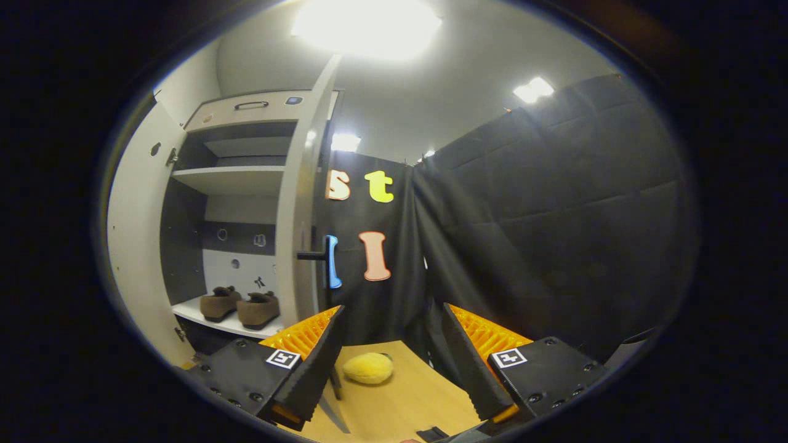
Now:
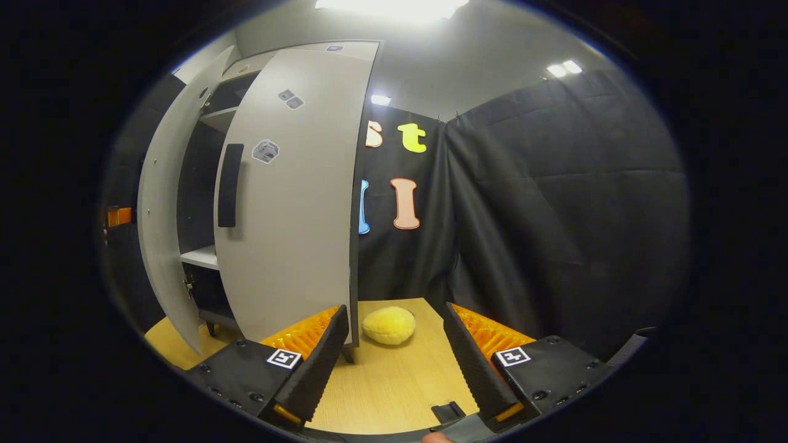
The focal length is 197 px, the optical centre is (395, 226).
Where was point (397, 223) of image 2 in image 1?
[368, 276]
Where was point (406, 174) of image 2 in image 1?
[374, 226]
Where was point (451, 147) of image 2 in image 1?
[418, 193]
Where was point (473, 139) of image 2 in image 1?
[438, 184]
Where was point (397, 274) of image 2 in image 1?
[373, 321]
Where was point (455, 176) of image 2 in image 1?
[422, 223]
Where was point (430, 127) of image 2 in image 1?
[397, 172]
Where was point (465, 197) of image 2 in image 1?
[433, 243]
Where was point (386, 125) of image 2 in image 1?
[354, 175]
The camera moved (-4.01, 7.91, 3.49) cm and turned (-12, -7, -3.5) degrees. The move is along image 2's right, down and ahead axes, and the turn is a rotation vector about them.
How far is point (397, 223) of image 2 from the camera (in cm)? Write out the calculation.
Match in image 1: (368, 276)
Lens distortion: too large to triangulate
Estimated depth ~ 104.4 cm
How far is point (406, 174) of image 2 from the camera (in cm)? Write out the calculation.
Match in image 1: (374, 226)
Lens distortion: too large to triangulate
Estimated depth ~ 106.1 cm
